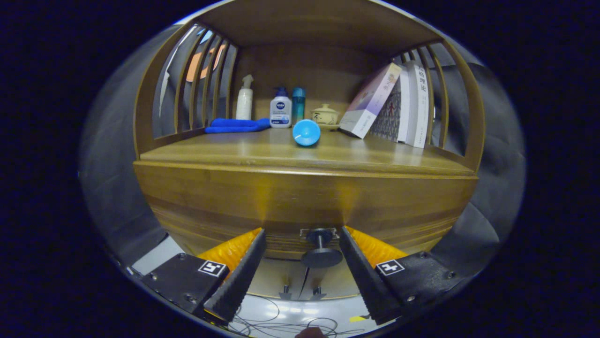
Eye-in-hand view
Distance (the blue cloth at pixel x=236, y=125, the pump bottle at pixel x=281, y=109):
13.9 cm.
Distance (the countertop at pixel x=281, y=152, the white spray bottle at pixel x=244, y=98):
34.2 cm.
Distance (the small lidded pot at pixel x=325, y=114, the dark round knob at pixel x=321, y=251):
34.6 cm.
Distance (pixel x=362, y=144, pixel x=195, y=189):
22.4 cm.
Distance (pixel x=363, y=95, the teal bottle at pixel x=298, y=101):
17.9 cm.
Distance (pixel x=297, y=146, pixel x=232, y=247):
13.0 cm.
